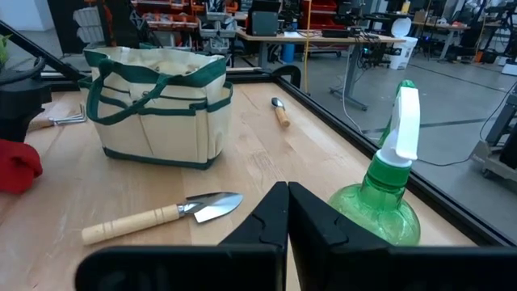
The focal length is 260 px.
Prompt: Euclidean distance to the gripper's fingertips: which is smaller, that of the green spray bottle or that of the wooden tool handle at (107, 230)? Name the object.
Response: the green spray bottle

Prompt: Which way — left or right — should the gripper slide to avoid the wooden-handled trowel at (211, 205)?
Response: right

